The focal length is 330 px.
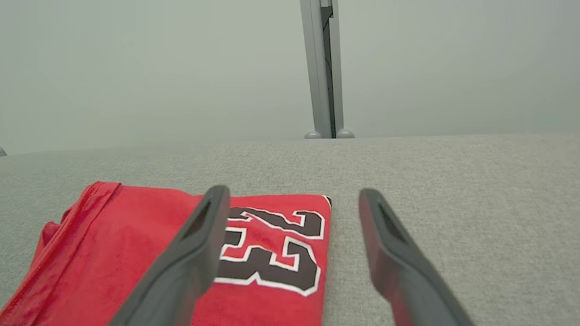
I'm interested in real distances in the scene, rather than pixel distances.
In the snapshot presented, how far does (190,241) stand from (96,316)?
14.8cm

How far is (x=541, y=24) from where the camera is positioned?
21.05 inches

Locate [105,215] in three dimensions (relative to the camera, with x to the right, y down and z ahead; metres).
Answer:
(-0.139, 0.040, 0.248)

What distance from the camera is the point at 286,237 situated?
21.1cm

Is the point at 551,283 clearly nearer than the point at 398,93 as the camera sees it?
Yes

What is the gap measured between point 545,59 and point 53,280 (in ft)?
2.421

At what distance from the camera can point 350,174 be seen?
0.328 m

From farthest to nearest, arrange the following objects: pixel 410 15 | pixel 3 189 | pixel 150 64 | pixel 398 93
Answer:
pixel 150 64 > pixel 398 93 > pixel 410 15 > pixel 3 189

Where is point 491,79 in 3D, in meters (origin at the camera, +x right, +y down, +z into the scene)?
(0.370, -0.153, 0.595)

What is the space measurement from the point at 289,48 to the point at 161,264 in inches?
24.53

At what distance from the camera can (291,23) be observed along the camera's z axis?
0.624m

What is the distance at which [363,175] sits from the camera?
32.2 centimetres

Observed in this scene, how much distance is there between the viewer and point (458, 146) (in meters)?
0.358

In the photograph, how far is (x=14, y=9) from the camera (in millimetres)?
735

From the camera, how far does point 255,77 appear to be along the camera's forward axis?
2.268ft

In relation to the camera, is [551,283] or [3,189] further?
[3,189]

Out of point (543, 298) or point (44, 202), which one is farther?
point (44, 202)

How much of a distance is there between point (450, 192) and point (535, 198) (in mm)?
65

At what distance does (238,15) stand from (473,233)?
572mm

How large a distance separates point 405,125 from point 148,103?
585 mm

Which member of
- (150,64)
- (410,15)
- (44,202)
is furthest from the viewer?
(150,64)

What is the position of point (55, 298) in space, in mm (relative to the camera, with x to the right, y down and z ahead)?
(-145, 84, 198)

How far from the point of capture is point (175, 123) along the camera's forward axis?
2.604 feet
